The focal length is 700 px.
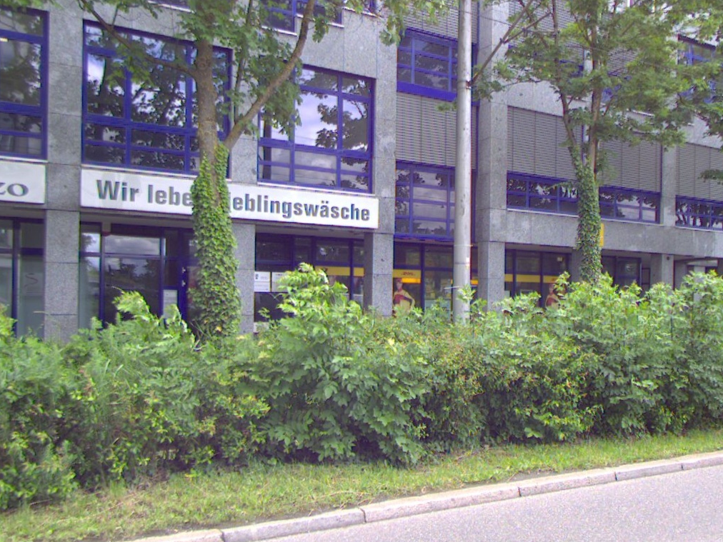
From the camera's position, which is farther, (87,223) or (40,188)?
(87,223)

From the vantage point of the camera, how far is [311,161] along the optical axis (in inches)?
661

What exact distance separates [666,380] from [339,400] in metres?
4.29

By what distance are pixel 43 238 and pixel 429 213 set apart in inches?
386

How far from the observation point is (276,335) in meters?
5.67

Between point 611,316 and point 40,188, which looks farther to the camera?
point 40,188

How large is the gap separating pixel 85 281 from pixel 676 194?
62.4 ft

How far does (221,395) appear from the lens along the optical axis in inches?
216

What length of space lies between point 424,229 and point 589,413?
39.0 feet

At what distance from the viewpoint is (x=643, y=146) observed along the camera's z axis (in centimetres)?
2322

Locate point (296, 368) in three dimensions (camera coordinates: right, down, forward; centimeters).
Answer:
(-54, 78, 579)

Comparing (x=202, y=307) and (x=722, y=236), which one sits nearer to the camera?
(x=202, y=307)

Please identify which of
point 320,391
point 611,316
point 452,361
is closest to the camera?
point 320,391

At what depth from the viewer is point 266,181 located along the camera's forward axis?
16.1 metres

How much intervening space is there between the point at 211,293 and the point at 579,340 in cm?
580

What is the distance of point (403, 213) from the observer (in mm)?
18782

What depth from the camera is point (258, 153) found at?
16281mm

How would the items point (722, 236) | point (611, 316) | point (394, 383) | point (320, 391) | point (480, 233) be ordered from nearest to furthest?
point (320, 391)
point (394, 383)
point (611, 316)
point (480, 233)
point (722, 236)

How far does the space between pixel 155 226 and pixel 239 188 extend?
3053 millimetres

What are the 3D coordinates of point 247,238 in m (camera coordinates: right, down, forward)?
(-2.57, -0.69, 15.84)

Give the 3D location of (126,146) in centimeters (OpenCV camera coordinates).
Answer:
(-488, -248, 1466)

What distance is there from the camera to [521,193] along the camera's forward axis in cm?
2029

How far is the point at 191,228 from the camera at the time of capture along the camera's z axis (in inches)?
437
